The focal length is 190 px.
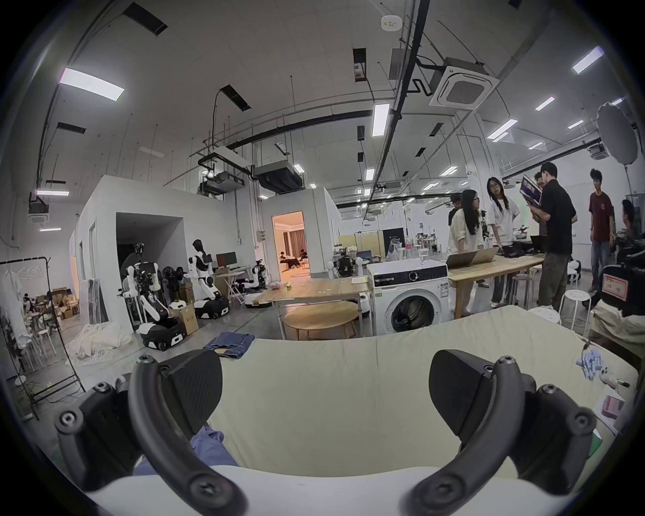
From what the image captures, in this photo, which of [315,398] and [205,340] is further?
[205,340]

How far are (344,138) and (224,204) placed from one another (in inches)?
196.30

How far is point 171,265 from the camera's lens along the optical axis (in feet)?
13.367

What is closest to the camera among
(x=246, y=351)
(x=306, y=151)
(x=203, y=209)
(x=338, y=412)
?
(x=338, y=412)

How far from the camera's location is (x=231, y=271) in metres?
4.576

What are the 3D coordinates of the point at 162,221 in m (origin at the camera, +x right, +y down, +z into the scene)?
(-4.083, -0.957, 3.693)

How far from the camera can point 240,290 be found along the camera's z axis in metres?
4.319

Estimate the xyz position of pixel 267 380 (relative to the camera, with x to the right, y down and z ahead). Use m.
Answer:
(-0.229, 0.503, 0.670)

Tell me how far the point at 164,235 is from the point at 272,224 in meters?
3.582

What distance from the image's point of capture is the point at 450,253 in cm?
186.8

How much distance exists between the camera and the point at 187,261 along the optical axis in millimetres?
4012

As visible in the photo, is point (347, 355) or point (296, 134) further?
point (296, 134)

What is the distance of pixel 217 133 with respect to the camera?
14.765 feet

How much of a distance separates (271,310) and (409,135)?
25.795 ft

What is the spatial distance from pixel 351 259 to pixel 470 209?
173.2cm

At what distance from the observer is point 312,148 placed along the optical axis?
22.180 feet

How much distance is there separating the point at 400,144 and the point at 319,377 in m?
8.817

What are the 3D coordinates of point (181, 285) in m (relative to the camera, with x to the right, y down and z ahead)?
(-3.437, 0.654, 3.799)

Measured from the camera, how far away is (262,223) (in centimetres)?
644.5

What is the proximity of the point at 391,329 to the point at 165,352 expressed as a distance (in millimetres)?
2708

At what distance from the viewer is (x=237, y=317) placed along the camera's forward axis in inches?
125.77

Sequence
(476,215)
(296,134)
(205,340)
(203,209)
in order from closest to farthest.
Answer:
1. (476,215)
2. (205,340)
3. (203,209)
4. (296,134)

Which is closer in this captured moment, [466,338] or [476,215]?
[466,338]
